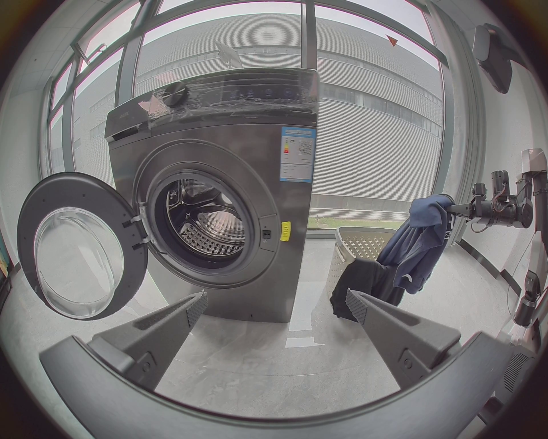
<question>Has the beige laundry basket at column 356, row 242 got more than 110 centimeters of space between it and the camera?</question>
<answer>no</answer>
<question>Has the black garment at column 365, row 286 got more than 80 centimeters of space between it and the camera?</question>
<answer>no</answer>
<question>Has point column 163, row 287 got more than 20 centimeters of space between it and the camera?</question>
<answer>yes</answer>
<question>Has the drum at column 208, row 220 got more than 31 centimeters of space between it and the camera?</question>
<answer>yes</answer>
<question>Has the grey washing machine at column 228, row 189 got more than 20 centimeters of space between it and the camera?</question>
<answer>yes</answer>
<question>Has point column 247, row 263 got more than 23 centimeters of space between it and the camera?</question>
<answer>yes</answer>
